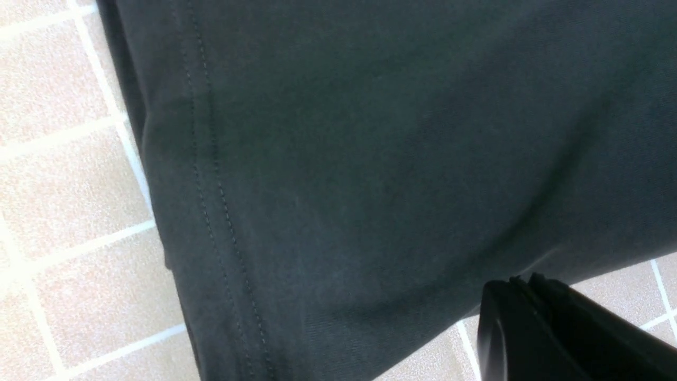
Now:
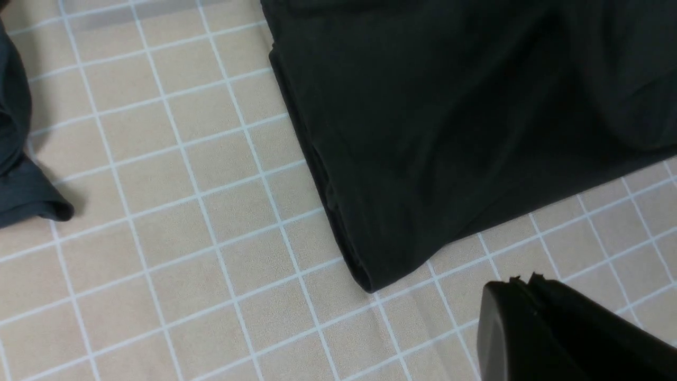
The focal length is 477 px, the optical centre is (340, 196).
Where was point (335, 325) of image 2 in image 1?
out of view
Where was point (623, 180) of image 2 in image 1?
out of view
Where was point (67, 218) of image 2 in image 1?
out of view
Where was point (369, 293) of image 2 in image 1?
out of view
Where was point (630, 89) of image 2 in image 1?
out of view
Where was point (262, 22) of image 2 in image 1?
out of view
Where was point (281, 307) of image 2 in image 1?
out of view
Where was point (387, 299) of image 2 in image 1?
out of view
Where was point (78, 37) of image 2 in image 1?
out of view
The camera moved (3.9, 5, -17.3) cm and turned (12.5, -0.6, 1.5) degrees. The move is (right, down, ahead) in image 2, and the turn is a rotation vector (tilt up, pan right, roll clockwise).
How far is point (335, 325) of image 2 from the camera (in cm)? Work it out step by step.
Match in image 1: out of view, so can't triangulate
Estimated depth: about 33.8 cm
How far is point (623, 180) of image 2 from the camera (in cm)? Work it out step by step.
Match in image 1: out of view, so can't triangulate
Estimated depth: about 40.4 cm
